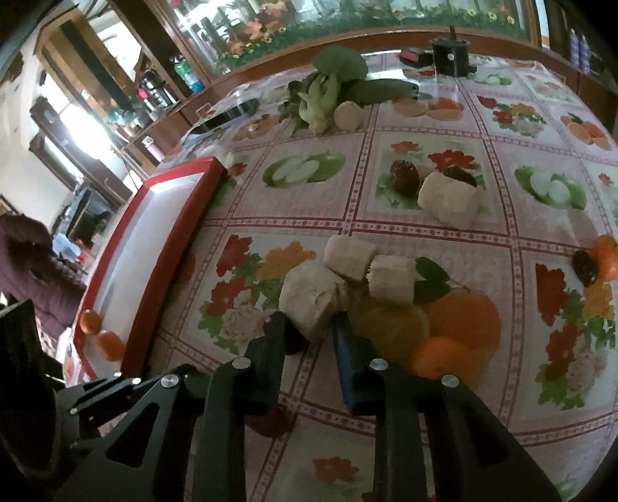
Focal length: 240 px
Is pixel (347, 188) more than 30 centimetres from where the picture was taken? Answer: no
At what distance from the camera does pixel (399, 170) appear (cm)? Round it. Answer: Estimated at 15 centimetres.
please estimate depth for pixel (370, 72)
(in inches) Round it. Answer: 12 inches from the camera.
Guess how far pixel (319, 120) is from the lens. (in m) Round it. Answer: Maybe 0.22 metres.
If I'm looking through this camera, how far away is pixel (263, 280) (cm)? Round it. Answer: I'd estimate 17 centimetres.
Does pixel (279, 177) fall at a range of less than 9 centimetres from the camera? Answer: no
